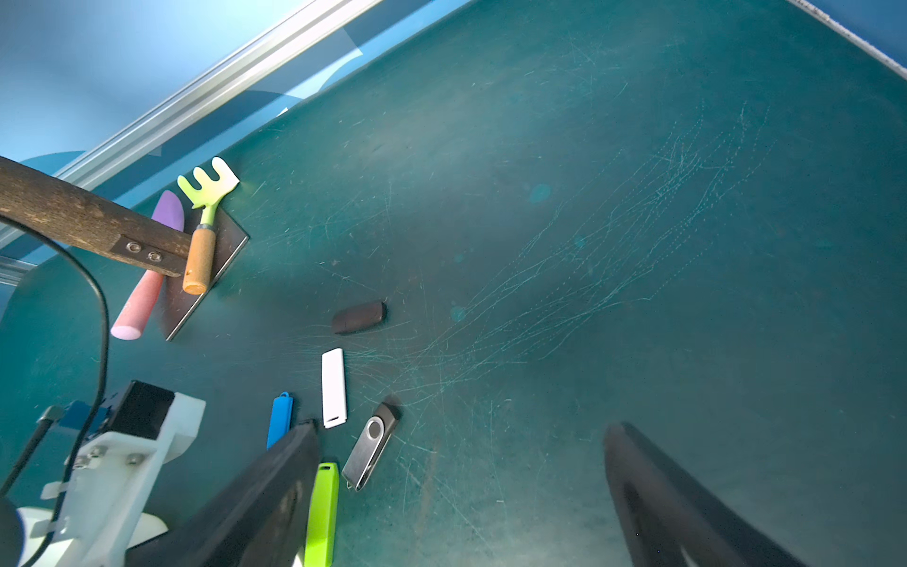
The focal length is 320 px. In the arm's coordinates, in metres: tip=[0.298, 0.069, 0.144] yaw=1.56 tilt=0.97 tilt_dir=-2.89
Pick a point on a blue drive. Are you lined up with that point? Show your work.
Blue drive: at (281, 410)
Spot straight below the gripper: (526, 448)
Error right in the picture ~ -0.211 m
Error up in the picture ~ 0.025 m
Picture right, in the arm's axes = (cos(yaw), sin(yaw)) = (cos(1.56), sin(1.56)) = (0.011, 1.000)
Picture up, in the arm's axes = (-sin(yaw), cos(yaw)) = (-1.000, 0.011)
Move = error right * picture right + error up * picture up = -0.211 * (0.011, 1.000) + 0.025 * (-1.000, 0.011) = (-0.027, -0.211) m
New position = tip + move = (0.298, 0.069) + (-0.027, -0.211) = (0.271, -0.142) m
Length of the move = sqrt((-0.027)**2 + (-0.211)**2) = 0.213 m
Lined up (within 0.02 m)? 0.213 >= 0.02, so no
